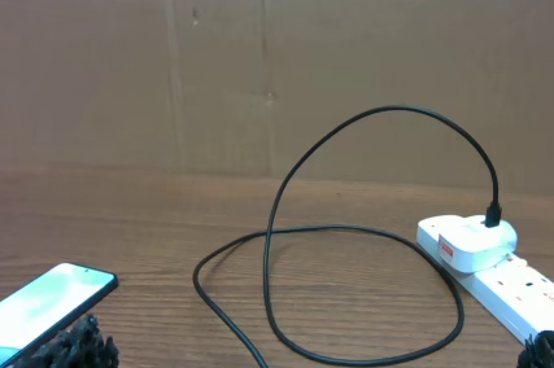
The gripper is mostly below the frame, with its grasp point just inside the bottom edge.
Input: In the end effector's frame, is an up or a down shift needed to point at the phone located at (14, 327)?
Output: Move the gripper down.
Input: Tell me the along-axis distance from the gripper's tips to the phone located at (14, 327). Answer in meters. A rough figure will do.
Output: The phone located at (14, 327) is 0.20 m ahead.
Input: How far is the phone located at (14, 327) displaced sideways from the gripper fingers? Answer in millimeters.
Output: Approximately 259 mm left.
